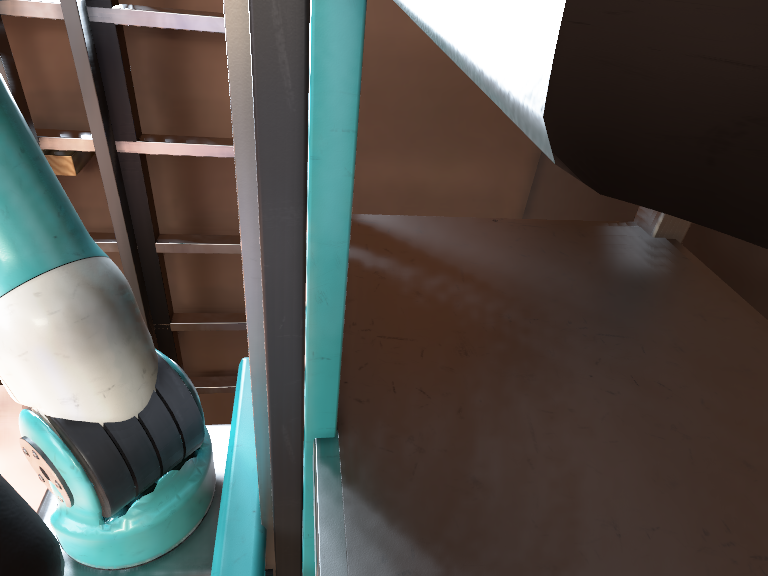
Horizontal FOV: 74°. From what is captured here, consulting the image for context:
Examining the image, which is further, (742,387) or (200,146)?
(200,146)

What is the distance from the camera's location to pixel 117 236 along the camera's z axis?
101.6cm

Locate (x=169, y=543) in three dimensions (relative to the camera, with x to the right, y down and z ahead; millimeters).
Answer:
(-181, 216, 433)

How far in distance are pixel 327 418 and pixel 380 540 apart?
6.8 centimetres

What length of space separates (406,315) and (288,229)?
0.553 ft

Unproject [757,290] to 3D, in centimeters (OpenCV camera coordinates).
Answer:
(45.7, 0.3, 62.8)

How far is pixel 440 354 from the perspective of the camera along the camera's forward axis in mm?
358

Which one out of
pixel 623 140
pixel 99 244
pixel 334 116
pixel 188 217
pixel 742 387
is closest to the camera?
pixel 623 140

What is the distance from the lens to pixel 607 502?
27.7 centimetres

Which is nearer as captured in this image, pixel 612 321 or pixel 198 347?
pixel 612 321

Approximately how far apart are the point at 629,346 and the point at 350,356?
0.692ft

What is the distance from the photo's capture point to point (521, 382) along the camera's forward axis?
344mm

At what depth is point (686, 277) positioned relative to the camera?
1.567 ft

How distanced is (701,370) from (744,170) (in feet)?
1.366

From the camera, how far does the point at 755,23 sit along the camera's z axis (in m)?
0.076

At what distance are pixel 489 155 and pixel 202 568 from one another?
1.003m

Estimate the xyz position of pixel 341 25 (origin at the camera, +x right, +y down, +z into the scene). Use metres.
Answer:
(-0.014, -0.086, 0.169)

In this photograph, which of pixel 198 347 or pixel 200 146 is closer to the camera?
pixel 200 146

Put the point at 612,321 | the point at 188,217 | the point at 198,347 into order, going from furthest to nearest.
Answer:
1. the point at 198,347
2. the point at 188,217
3. the point at 612,321

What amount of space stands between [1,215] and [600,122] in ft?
1.298

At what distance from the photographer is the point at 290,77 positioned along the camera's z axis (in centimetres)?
20.1

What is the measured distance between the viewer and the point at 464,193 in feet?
4.033

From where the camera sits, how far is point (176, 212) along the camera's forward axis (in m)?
1.162
